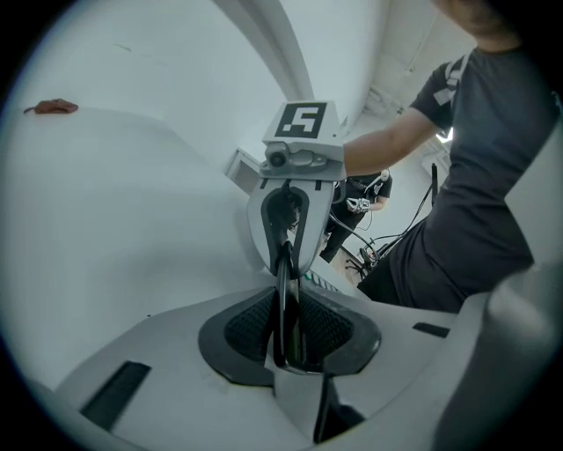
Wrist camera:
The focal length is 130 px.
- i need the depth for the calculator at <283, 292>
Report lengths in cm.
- Approx. 10.4 cm.
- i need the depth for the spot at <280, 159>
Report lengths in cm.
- Approx. 12.8 cm.
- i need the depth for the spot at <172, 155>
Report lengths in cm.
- Approx. 20.8 cm.
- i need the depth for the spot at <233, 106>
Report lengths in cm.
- Approx. 54.7 cm.
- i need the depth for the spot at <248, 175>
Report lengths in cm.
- Approx. 102.1 cm.
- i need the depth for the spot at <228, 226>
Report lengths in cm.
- Approx. 17.0 cm.
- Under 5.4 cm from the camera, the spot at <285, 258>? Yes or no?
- No.
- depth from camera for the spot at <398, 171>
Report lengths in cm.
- Approx. 209.5 cm.
